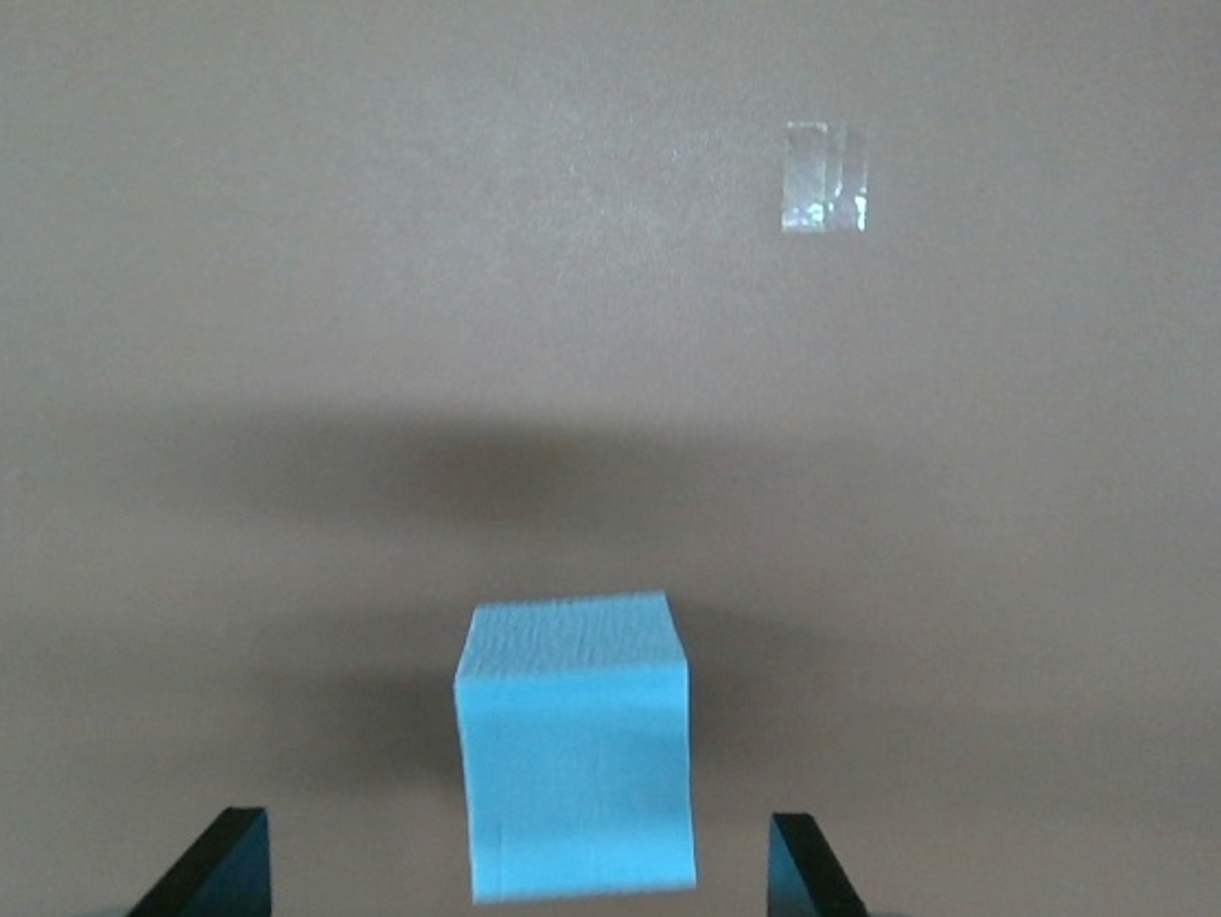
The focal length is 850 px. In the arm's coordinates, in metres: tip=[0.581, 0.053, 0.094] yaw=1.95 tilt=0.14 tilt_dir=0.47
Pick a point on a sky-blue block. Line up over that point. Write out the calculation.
Sky-blue block: pixel (572, 690)
Spot straight below the gripper: (531, 715)
Error right in the image ≈ 0.010 m
Error up in the image ≈ 0.007 m
Image right, in the arm's axes = (cos(yaw), sin(yaw)) = (cos(1.95), sin(1.95)) = (-0.370, 0.929)
Image up, in the arm's axes = (-sin(yaw), cos(yaw)) = (-0.929, -0.370)
Move = error right * image right + error up * image up = 0.010 * (-0.370, 0.929) + 0.007 * (-0.929, -0.370) = (-0.010, 0.007) m
Goal = tip + move = (0.581, 0.053) + (-0.010, 0.007) = (0.571, 0.060) m
Length of the move = sqrt((-0.010)^2 + 0.007^2) = 0.012 m
Lined up to begin with (within 0.02 m)? 0.012 < 0.02, so yes
